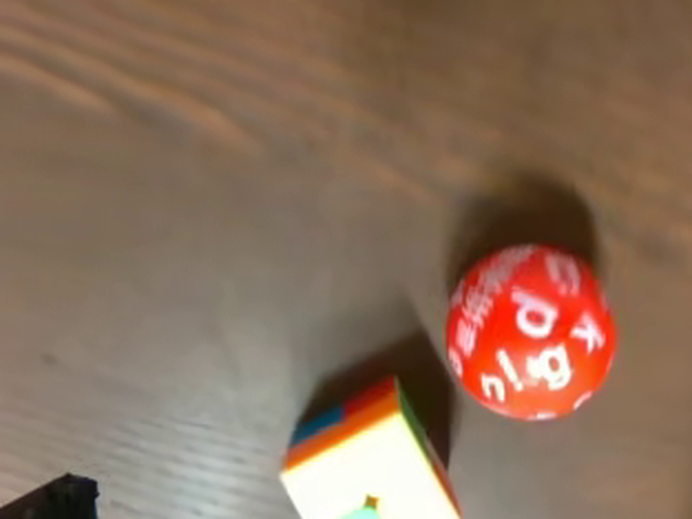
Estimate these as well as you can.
**Question:** Tell me the width of the red numbered ball at pixel (x=529, y=327) in the real world.
**Answer:** Close to 2.4 in.

**Question:** Say the depth of the red numbered ball at pixel (x=529, y=327).
**Answer:** Estimated at 9.6 in.

**Question:** The red numbered ball at pixel (x=529, y=327) from the multicolour cube at pixel (x=370, y=480), distance?
**Answer:** About 3.1 in, straight-line.

